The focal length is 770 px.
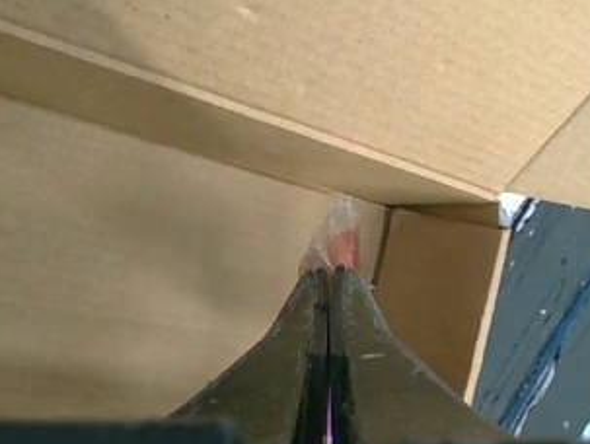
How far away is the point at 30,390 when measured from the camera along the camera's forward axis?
21.4cm

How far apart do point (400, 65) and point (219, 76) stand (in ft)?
0.146

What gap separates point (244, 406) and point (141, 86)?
102 mm

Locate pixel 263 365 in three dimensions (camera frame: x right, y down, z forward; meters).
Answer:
(-0.004, 0.018, 0.097)

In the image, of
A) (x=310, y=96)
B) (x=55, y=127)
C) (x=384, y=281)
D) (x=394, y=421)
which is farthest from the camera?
(x=384, y=281)

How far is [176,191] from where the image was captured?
227 mm

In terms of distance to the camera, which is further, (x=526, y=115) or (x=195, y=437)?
(x=526, y=115)

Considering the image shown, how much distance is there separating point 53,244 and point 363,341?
0.129m

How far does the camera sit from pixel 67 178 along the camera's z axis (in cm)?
20.8

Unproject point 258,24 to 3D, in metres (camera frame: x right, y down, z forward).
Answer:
(-0.008, -0.042, 0.162)

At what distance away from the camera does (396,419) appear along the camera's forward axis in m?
0.078

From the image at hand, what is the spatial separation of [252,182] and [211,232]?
2.0cm

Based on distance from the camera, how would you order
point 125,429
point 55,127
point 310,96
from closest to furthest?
point 125,429 < point 310,96 < point 55,127

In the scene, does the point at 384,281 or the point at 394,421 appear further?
the point at 384,281

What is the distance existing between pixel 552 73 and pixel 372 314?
0.113 meters

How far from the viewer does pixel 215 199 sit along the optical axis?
0.234 m

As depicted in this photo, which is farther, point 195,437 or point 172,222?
point 172,222

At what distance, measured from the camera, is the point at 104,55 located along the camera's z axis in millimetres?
156

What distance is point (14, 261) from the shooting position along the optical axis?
205mm

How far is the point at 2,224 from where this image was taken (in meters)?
0.201

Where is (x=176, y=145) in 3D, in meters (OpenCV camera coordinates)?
(-0.034, -0.022, 0.219)

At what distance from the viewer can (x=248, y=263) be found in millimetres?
245

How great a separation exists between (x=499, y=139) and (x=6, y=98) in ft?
0.432
